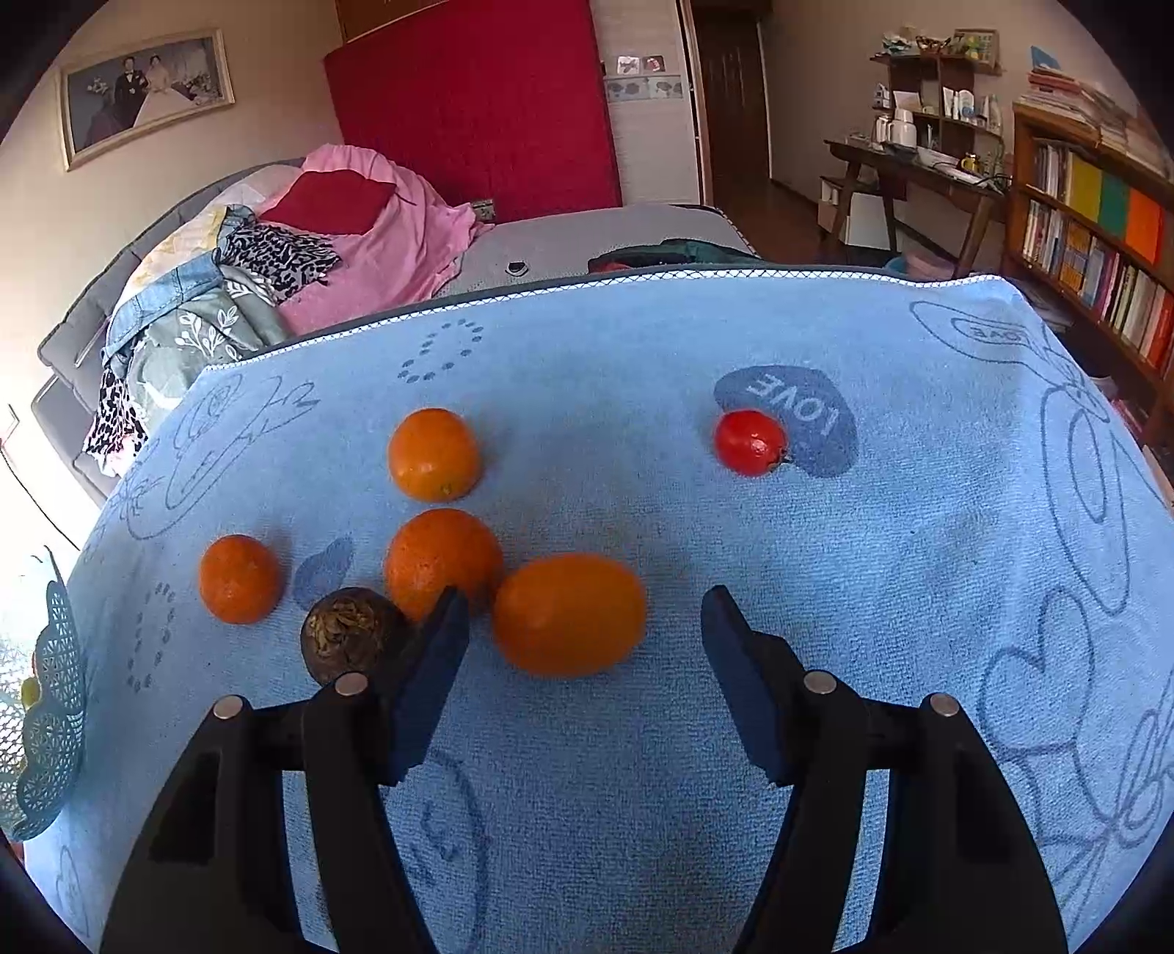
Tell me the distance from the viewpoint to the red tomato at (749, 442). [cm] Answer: Approx. 15.3 centimetres
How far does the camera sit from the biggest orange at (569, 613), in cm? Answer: Approx. 11.3 centimetres
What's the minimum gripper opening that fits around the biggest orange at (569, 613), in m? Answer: Approx. 0.042 metres
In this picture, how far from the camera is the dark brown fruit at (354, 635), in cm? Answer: Approx. 12.3 centimetres
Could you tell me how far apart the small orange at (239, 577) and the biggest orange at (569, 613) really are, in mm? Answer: Approx. 133 millimetres
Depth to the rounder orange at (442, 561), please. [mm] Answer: Approx. 122 millimetres
